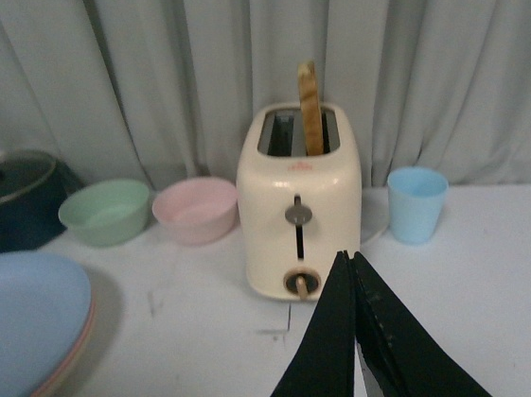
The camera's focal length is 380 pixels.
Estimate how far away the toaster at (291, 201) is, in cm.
37.4
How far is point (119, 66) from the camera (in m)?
0.50
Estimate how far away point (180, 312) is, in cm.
41.8
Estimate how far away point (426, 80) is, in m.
0.50
